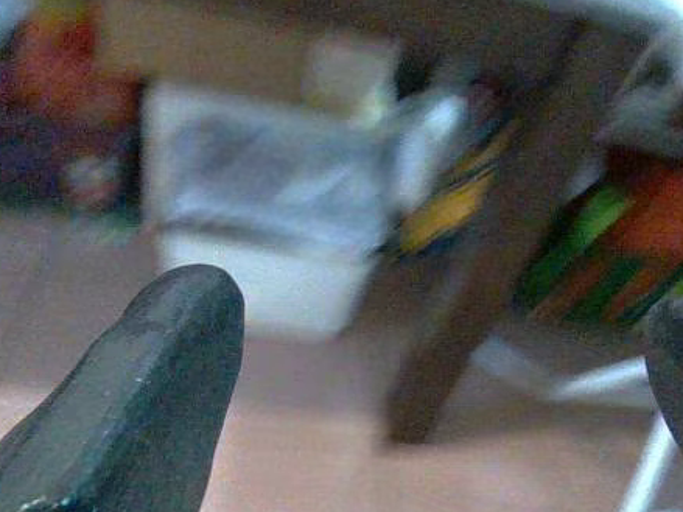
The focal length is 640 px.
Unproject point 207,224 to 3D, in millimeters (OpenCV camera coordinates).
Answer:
(-179, -42, 881)

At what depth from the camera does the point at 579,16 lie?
1.579ft

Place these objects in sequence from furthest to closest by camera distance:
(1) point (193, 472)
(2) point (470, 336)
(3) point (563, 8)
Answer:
(2) point (470, 336) > (3) point (563, 8) > (1) point (193, 472)

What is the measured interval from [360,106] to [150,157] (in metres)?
0.351

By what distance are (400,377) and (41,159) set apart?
2.224ft

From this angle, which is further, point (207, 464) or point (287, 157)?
point (287, 157)

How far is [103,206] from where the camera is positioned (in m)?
1.144

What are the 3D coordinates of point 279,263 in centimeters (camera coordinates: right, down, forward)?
(-8.8, 1.2, 93.1)

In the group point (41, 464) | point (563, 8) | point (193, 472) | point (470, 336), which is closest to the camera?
point (41, 464)

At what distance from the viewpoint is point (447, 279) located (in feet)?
2.545

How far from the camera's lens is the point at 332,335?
3.485 ft

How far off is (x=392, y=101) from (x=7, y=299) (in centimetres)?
67.9

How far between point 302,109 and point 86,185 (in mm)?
391

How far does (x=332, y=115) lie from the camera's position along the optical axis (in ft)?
3.416

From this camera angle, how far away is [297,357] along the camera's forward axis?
3.362 feet

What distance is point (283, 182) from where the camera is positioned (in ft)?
3.037

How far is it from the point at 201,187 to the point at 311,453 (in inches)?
16.00

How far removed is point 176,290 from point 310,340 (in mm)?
974

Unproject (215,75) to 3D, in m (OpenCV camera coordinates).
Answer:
(-0.188, -0.273, 0.986)

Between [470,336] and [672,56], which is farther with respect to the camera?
[470,336]

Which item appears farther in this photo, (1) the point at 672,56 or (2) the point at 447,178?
(2) the point at 447,178

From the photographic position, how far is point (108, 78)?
101.0cm

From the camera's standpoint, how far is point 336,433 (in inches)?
37.17
